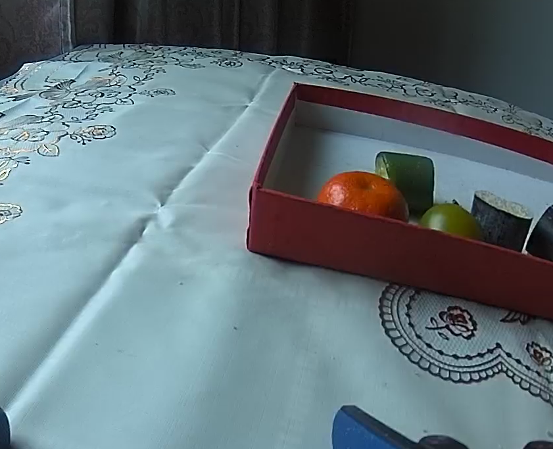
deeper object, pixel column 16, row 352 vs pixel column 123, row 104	pixel column 123, row 104
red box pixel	column 436, row 264
